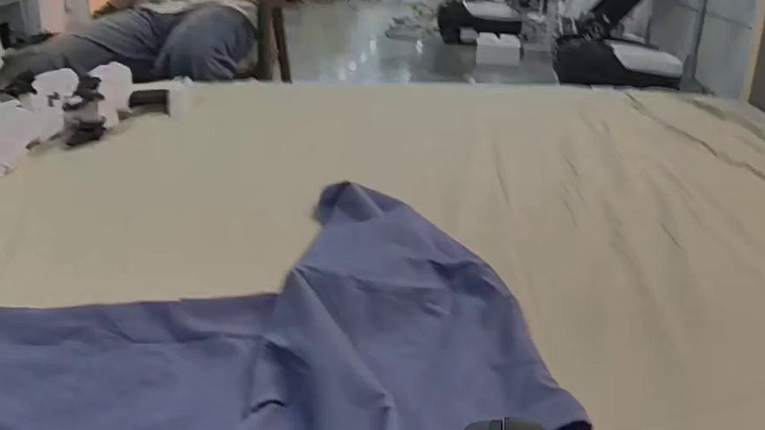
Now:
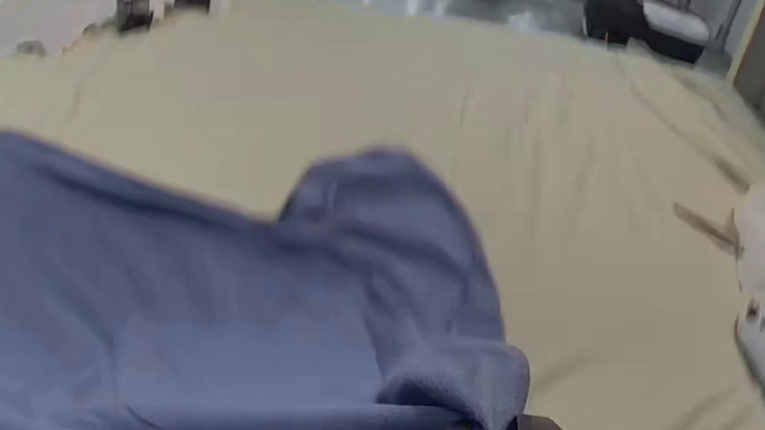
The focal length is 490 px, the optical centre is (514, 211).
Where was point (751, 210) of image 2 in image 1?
out of view
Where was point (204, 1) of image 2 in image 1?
[161, 100]
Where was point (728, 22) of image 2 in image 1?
[693, 51]
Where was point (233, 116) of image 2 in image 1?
[210, 228]
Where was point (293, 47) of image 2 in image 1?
[272, 137]
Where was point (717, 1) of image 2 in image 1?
[678, 33]
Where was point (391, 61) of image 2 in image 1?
[392, 137]
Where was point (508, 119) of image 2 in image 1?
[554, 181]
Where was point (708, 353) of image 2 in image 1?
out of view
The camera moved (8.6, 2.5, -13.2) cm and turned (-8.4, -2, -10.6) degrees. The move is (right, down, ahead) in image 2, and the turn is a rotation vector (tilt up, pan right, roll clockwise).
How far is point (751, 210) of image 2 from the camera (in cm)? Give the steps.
Same point in image 1: out of view, so can't triangulate
Depth by eye ≈ 59.1 cm
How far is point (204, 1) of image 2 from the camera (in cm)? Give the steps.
Same point in image 1: (161, 100)
Lens distortion: too large to triangulate
Depth by eye ≈ 80.9 cm
